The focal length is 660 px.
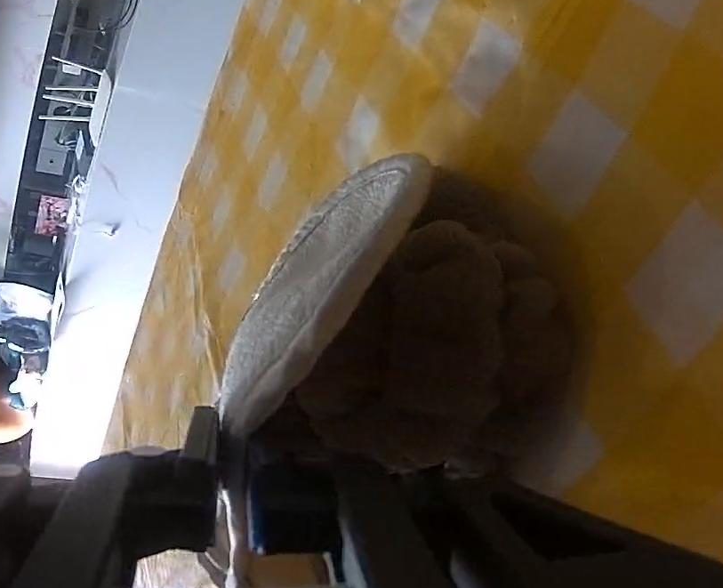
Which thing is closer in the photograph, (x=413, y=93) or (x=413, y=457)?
(x=413, y=457)

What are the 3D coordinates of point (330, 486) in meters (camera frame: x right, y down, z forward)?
(-0.004, 0.027, 0.093)

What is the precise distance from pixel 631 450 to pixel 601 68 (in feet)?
0.34

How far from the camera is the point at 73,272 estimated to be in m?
1.84

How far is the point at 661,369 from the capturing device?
151 mm

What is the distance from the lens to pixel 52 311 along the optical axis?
2.02 metres

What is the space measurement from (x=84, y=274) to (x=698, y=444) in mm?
1949

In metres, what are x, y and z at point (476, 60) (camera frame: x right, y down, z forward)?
(0.042, -0.080, 0.221)

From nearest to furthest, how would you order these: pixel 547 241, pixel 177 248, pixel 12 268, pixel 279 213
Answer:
pixel 547 241 → pixel 279 213 → pixel 177 248 → pixel 12 268

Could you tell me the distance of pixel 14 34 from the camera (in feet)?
5.08

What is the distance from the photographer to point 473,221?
20.6cm

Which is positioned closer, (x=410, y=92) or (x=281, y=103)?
(x=410, y=92)

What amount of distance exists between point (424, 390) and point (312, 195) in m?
0.17

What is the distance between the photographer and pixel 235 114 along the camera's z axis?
0.42 m

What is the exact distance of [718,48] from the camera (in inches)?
5.51

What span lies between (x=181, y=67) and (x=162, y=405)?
1277 millimetres

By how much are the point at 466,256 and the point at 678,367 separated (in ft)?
0.20

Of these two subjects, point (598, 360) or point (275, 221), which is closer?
point (598, 360)

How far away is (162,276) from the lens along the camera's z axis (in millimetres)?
534

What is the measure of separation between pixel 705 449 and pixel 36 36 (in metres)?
1.89

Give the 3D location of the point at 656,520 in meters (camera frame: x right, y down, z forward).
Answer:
(0.074, 0.054, 0.144)

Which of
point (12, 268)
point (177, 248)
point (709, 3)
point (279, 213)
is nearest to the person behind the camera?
point (709, 3)

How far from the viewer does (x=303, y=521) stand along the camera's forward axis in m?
0.09
